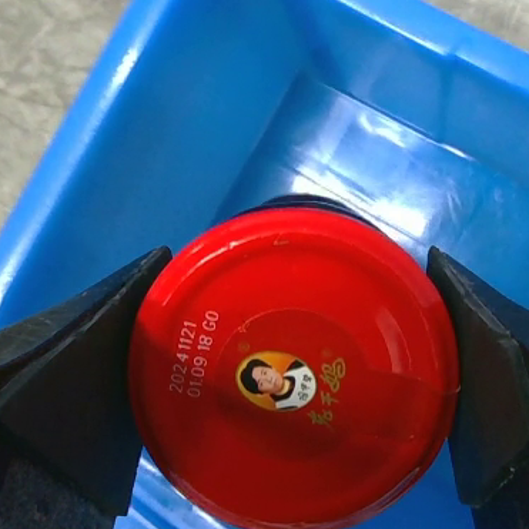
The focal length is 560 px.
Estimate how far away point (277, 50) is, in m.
0.224
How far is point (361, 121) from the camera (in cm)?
25.5
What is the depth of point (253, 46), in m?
0.206
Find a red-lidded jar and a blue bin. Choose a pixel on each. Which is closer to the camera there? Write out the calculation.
Red-lidded jar: at (295, 357), depth ≈ 10.0 cm
Blue bin: at (264, 72), depth ≈ 22.8 cm
Depths: 10.0 < 22.8
Closer: red-lidded jar
